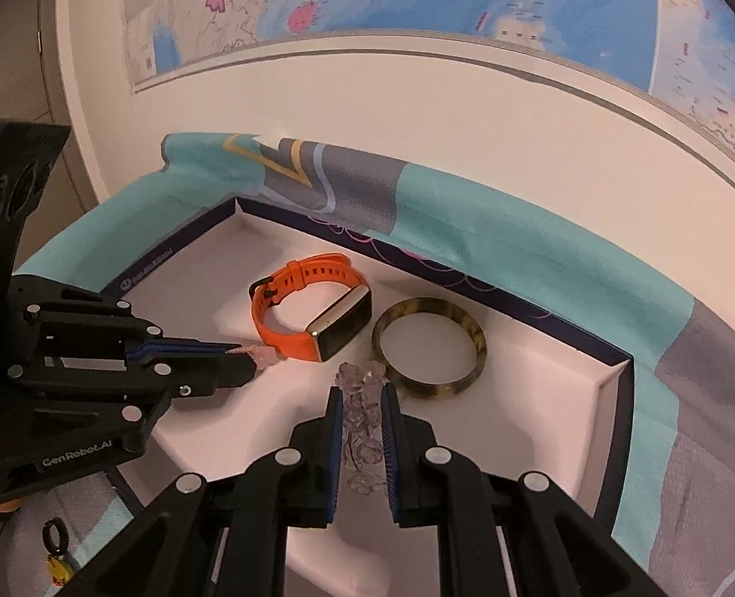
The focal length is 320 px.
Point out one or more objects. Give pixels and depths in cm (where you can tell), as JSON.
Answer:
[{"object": "clear faceted-bead bracelet", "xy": [362, 442]}, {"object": "shallow navy-rimmed tray", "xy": [614, 369], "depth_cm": 13.7}, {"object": "gold-edged screen", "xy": [344, 325], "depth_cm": 16.0}, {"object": "mottled brown-and-yellow bangle", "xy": [431, 350]}]

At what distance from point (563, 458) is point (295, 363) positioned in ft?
0.485

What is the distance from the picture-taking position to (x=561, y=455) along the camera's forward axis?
0.124 m

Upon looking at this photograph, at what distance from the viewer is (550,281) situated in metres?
0.207

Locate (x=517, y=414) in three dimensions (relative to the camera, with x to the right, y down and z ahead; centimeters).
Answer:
(7.6, 5.7, 14.1)

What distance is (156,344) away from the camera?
116mm

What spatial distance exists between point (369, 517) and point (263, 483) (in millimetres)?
70

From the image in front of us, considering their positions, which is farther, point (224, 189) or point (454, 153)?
point (224, 189)

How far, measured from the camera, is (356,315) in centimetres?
16.4

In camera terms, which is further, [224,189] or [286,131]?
[224,189]

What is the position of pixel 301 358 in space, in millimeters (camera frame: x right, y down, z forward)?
(-34, 31, 160)

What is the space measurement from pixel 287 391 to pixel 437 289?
10.0 cm

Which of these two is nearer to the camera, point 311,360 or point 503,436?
point 503,436

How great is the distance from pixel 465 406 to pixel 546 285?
0.123 meters

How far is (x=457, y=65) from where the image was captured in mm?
177

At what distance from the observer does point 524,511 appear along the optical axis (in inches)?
2.20

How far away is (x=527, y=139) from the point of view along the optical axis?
0.603ft

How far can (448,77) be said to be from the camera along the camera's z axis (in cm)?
18.6
